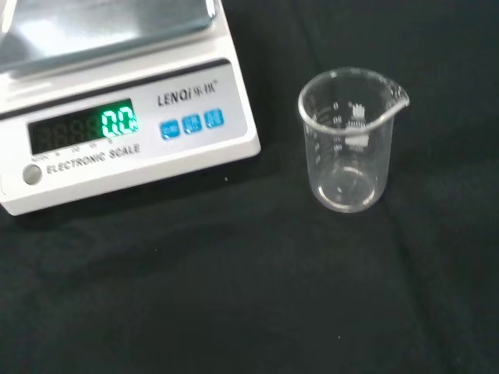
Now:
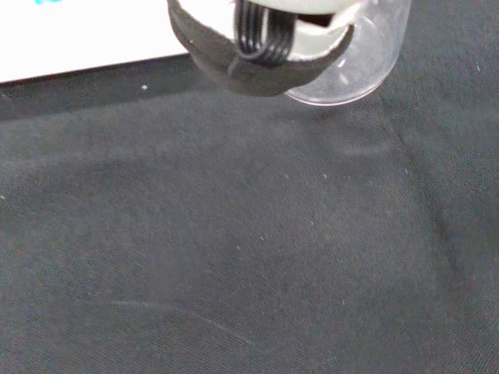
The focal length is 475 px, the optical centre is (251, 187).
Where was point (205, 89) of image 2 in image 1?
[260, 176]
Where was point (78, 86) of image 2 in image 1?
[185, 180]
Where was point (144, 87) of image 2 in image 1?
[226, 179]
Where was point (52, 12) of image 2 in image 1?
[170, 141]
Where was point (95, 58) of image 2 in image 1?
[195, 164]
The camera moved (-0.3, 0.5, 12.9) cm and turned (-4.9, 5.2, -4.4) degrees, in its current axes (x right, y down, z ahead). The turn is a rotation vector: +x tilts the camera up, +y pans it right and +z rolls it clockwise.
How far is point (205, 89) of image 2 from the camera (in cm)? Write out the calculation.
Match in image 1: (260, 176)
Lens distortion: small
Corrected for the turn = (260, 176) rotated by (4.9, -5.2, 4.4) degrees = (219, 134)
Parallax in y = 134 - 89 = 45 px
Pixels from centre = 134 - 187 = -53 px
Depth = (focal length × move down - pixels from centre × move ahead) / parallax = (475 × 0.5 - (-53) × 12.9) / 45 = (237.5 - (-683.7)) / 45 = 921.2 / 45 = 20.5 cm
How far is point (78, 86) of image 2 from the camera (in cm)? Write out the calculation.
Match in image 1: (185, 180)
Lens distortion: small
Corrected for the turn = (185, 180) rotated by (4.9, -5.2, 4.4) degrees = (142, 132)
Parallax in x = 142 - 78 = 64 px
Pixels from centre = 142 - 251 = -109 px
Depth = (focal length × move right - pixels from centre × move ahead) / parallax = (475 × (-0.3) - (-109) × 12.9) / 64 = (-142.5 - (-1406.1)) / 64 = 1263.6 / 64 = 19.7 cm
